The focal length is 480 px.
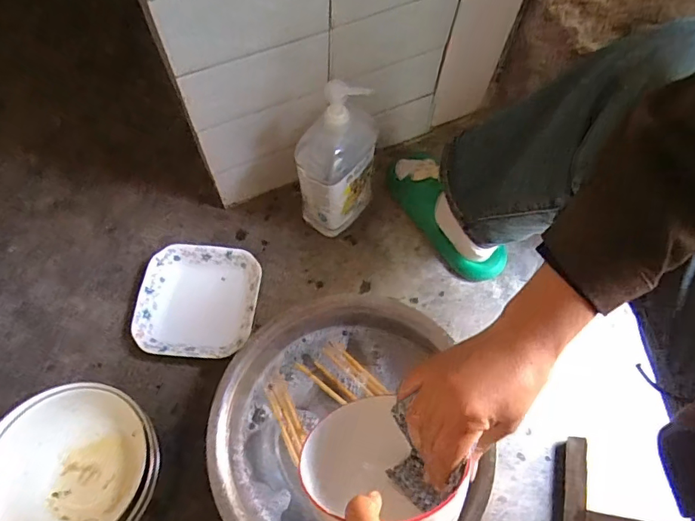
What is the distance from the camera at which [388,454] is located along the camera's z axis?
0.418 metres

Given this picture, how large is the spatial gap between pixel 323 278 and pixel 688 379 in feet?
1.633

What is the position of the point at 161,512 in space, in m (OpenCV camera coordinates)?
(-0.249, 0.338, 0.638)

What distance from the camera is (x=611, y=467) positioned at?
60.7cm

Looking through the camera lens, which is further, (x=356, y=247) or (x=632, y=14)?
(x=356, y=247)

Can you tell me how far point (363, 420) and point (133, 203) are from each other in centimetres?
61.8

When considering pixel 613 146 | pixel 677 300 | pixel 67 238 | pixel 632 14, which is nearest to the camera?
pixel 613 146

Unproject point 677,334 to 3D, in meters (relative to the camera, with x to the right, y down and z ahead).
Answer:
(0.272, 0.061, 0.393)

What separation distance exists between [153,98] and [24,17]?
0.411m

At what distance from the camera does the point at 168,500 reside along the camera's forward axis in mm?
643

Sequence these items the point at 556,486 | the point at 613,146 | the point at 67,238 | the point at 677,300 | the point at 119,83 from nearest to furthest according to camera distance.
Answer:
the point at 613,146 → the point at 677,300 → the point at 556,486 → the point at 67,238 → the point at 119,83

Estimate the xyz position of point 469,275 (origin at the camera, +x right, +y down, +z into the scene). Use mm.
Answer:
(201, 24, 784)

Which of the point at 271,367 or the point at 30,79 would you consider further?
the point at 30,79

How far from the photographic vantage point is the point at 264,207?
817 millimetres

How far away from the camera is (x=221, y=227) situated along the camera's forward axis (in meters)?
0.800

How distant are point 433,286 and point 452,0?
1.382 ft

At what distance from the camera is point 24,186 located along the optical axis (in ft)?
2.813

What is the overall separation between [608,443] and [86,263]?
32.60 inches

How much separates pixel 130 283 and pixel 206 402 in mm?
241

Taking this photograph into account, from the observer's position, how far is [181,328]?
749mm

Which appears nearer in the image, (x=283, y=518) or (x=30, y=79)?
(x=283, y=518)

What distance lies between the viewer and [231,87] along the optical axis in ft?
1.944

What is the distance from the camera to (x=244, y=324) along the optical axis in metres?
0.717
